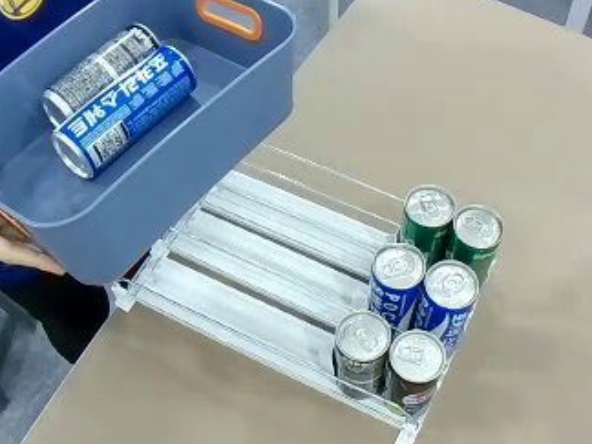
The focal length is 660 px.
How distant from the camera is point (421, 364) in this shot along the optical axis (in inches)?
22.71

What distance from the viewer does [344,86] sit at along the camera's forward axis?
93.9 cm

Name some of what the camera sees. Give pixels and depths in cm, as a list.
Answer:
- dark can (90, 59): 56.0 cm
- blue can (126, 90): 53.7 cm
- dispenser (254, 238): 79.7 cm

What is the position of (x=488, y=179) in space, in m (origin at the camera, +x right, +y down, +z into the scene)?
(0.252, -0.059, 0.839)

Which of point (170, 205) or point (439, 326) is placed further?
point (439, 326)

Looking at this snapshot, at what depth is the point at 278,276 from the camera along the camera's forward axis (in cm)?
76.6

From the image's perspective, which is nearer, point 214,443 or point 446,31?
point 214,443

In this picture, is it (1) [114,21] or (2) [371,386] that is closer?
(1) [114,21]

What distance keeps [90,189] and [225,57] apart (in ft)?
0.62

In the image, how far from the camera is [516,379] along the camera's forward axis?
69.0 cm

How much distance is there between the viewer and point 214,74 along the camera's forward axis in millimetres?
619

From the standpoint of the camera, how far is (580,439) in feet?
2.12

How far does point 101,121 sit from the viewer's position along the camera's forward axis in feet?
1.72

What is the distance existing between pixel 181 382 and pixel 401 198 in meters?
0.35

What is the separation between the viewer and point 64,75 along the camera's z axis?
0.57 m

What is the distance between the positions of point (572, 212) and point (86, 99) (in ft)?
1.99

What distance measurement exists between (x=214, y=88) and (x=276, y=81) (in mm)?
84

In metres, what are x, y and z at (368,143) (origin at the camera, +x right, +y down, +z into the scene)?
(0.096, -0.106, 0.878)
